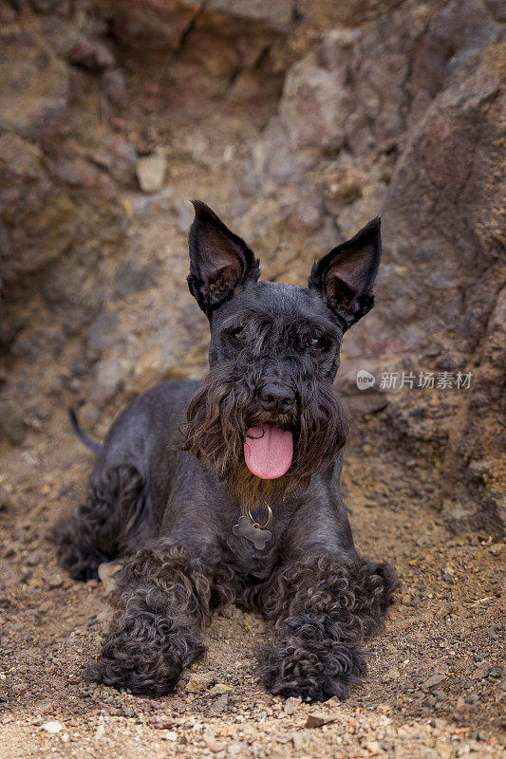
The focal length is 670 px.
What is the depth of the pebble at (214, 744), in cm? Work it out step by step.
Endpoints: (202, 736), (225, 748)
Actual size ≈ 10.4 cm
Apparent size = √((225 − 202)² + (748 − 736)²) = 26 px
Depth = focal length × actual size ÷ apparent size = 670 × 10.4 ÷ 26 = 268.0 cm
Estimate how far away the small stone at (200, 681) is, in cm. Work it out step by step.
Endpoints: (186, 684), (214, 681)
Actual size ≈ 14.2 cm
Apparent size = √((214 − 186)² + (684 − 681)²) = 28 px
Depth = focal length × actual size ÷ apparent size = 670 × 14.2 ÷ 28 = 339.8 cm
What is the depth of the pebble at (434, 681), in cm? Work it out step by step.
Endpoints: (422, 689), (445, 673)
Actual size ≈ 13.0 cm
Apparent size = √((445 − 422)² + (689 − 673)²) = 28 px
Depth = focal length × actual size ÷ apparent size = 670 × 13.0 ÷ 28 = 311.1 cm
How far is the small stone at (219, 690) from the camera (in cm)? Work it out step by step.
Endpoints: (209, 692), (233, 688)
Actual size ≈ 12.0 cm
Apparent size = √((233 − 209)² + (692 − 688)²) = 24 px
Depth = focal length × actual size ÷ apparent size = 670 × 12.0 ÷ 24 = 335.0 cm
